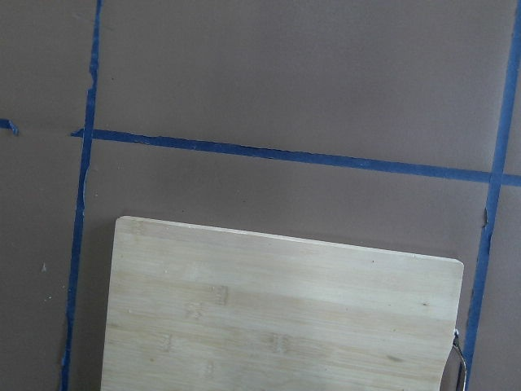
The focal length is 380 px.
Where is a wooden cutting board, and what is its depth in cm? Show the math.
Position in the image: (217, 309)
Opposite edges: (108, 302), (452, 338)
Size in the image = √((452 − 108)² + (338 − 302)²) = 346 px
True size ≈ 33.1 cm
Depth = focal length × true size ÷ size in the image = 380 × 33.1 ÷ 346 = 36.4 cm
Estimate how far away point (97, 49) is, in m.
0.39
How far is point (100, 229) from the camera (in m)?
0.39
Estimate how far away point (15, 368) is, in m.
0.41
